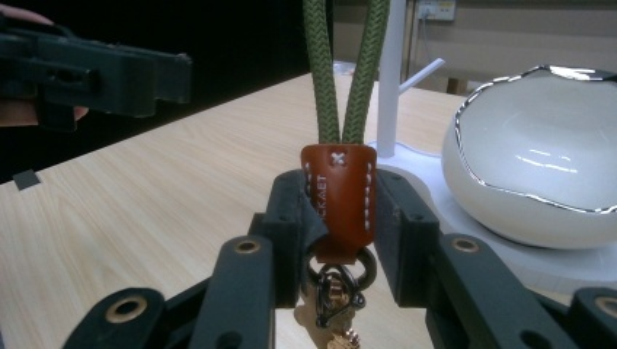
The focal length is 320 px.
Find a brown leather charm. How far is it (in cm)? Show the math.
Position in the image: (336, 163)
Endpoints: (339, 144), (339, 263)
Span in the image = 263 - 144 = 119 px
True span ≈ 3.3 cm
Distance from the camera = focal length · true span / span in the image = 320 · 3.3 / 119 = 8.9 cm
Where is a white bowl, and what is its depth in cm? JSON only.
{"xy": [530, 156], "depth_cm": 25.8}
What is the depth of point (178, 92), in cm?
17.1
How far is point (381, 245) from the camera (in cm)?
8.6
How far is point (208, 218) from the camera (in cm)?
29.8
